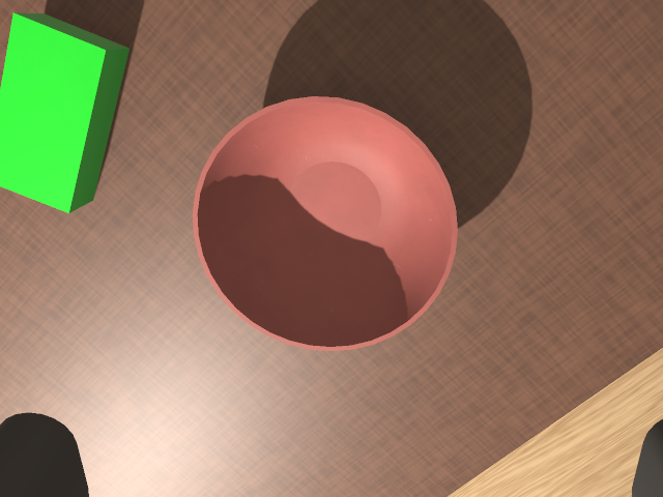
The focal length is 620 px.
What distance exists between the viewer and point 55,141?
393 millimetres

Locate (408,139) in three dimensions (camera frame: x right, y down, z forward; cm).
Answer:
(4.3, -6.1, 34.8)

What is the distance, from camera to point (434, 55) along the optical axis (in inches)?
14.80

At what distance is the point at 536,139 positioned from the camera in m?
0.385

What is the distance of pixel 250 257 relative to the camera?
0.411 meters

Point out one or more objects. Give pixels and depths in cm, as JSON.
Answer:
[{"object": "bowl", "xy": [324, 224], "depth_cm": 41.7}, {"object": "block", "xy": [54, 111], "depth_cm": 38.6}]

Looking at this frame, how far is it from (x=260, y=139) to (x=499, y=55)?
15.3 centimetres

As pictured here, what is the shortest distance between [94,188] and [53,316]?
0.363 ft

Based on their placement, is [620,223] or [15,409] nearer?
[620,223]

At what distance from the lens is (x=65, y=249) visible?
0.454 m

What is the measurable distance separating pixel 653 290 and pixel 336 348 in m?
0.215

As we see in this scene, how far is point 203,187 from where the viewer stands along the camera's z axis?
36.7 cm

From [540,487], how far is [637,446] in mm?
217

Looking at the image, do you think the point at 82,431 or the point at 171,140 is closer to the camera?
the point at 171,140

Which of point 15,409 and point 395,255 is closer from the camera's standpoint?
point 395,255

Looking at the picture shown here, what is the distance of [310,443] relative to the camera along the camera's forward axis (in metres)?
0.484

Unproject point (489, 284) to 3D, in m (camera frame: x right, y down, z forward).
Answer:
(0.108, 0.024, 0.421)

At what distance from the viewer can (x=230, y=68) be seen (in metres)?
0.395
